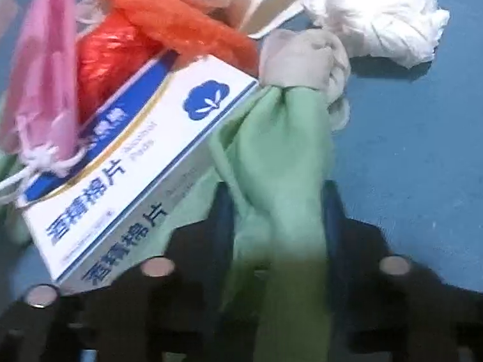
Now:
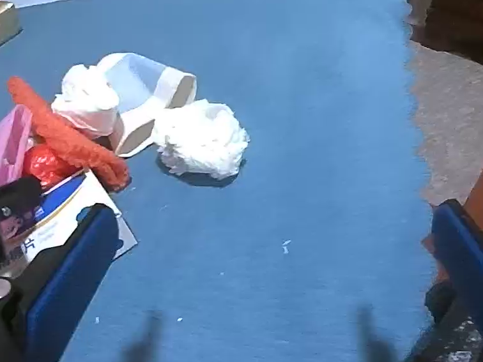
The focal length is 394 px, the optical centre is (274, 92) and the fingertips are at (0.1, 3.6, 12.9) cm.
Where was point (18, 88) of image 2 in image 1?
out of view
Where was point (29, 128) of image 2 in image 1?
out of view
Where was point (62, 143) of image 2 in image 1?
[155, 14]
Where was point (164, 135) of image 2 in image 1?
out of view
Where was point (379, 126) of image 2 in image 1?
out of view
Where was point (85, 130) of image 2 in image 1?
out of view
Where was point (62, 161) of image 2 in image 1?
[155, 42]
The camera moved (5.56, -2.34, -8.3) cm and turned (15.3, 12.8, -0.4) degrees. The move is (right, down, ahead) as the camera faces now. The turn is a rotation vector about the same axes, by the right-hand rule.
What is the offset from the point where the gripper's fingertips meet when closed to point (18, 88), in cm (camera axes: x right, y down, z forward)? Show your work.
Same point in image 1: out of view, so can't triangulate
Depth ≈ 26.5 cm
Right of the camera ≈ -20.4 cm
Down from the camera ≈ -0.3 cm
Offset = (right, down, depth) - fingertips = (-20.4, -0.3, 26.5) - (0.1, 3.6, 12.9) = (-20.5, -3.9, 13.6) cm
Between the fingers? no
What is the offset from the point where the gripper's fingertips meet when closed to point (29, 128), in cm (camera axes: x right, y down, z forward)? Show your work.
Same point in image 1: out of view, so can't triangulate
Depth ≈ 23.1 cm
Right of the camera ≈ -16.8 cm
Down from the camera ≈ 2.4 cm
Offset = (right, down, depth) - fingertips = (-16.8, 2.4, 23.1) - (0.1, 3.6, 12.9) = (-16.9, -1.2, 10.2) cm
Between the fingers? no
